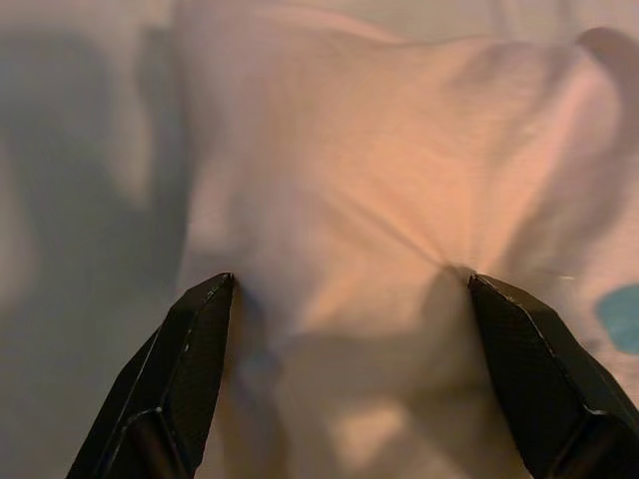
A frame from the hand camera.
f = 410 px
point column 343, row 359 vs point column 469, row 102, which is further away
point column 469, row 102
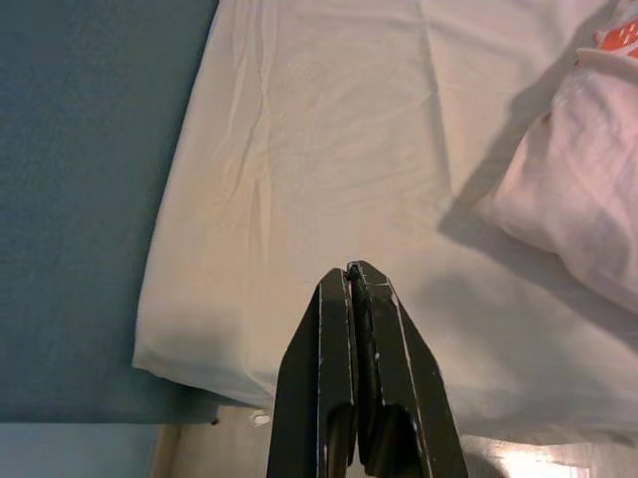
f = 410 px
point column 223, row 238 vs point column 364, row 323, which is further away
point column 223, row 238
